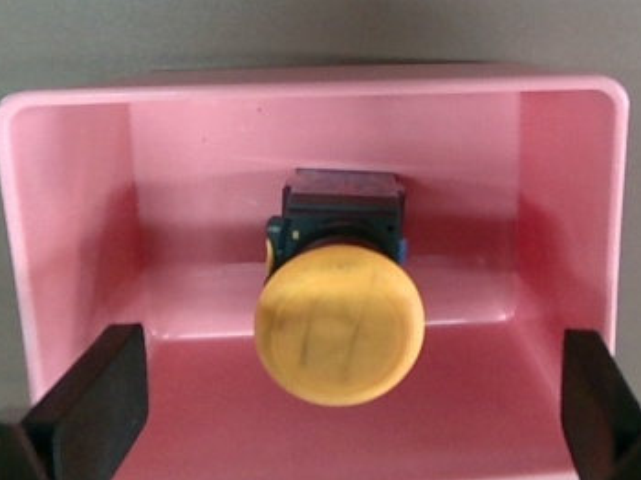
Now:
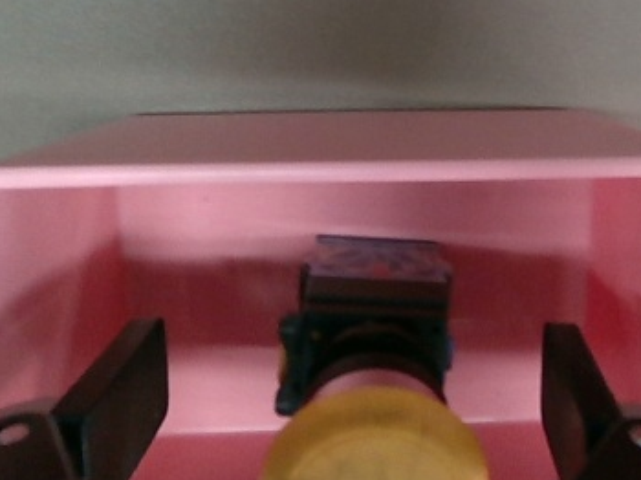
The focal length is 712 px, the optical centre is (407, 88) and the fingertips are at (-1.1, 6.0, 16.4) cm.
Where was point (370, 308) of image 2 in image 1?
[338, 212]
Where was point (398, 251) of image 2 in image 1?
[362, 178]
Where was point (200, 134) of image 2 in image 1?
[203, 78]
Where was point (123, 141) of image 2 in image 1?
[144, 84]
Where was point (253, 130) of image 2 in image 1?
[245, 73]
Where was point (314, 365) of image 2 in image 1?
[294, 251]
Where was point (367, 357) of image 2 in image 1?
[334, 238]
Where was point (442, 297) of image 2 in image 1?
[395, 207]
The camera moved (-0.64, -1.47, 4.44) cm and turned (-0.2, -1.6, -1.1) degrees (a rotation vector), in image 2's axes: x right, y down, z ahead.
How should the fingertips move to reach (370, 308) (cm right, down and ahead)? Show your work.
Match in image 1: (338, 212)
Lens distortion: small
Without the rotation = (338, 212) rotated by (0.2, 1.6, 1.1) degrees = (356, 208)
Shift in y = 208 - 308 = -100 px
Pixels from centre = 208 - 88 = 120 px
Depth = (focal length × move down - pixels from centre × move ahead) / shift = (712 × (-1.47) - 120 × 4.44) / (-100) = (-1046.64 - 532.8) / (-100) = -1579.44 / (-100) = 15.8 cm
Right of the camera = (x - centre x) × depth / focal length = (370 - 407) × 15.8 / 712 = -0.8 cm
Down from the camera = (y - centre y) × depth / focal length = (308 - 88) × 15.8 / 712 = 4.9 cm
Offset = (right, down, depth) - fingertips = (-0.8, 4.9, 15.8) - (-1.1, 6.0, 16.4) = (0.3, -1.1, -0.6) cm
Between the fingers? maybe
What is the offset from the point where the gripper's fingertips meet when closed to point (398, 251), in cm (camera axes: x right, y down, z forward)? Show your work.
Match in image 1: (362, 178)
Lens distortion: small
Without the rotation = (362, 178) rotated by (0.2, 1.6, 1.1) degrees = (380, 175)
Shift in y = 175 - 251 = -76 px
Pixels from centre = 175 - 88 = 87 px
Depth = (focal length × move down - pixels from centre × move ahead) / shift = (712 × (-1.47) - 87 × 4.44) / (-76) = (-1046.64 - 386.28) / (-76) = -1432.92 / (-76) = 18.9 cm
Right of the camera = (x - centre x) × depth / focal length = (398 - 407) × 18.9 / 712 = -0.2 cm
Down from the camera = (y - centre y) × depth / focal length = (251 - 88) × 18.9 / 712 = 4.3 cm
Offset = (right, down, depth) - fingertips = (-0.2, 4.3, 18.9) - (-1.1, 6.0, 16.4) = (0.9, -1.7, 2.5) cm
Between the fingers? no
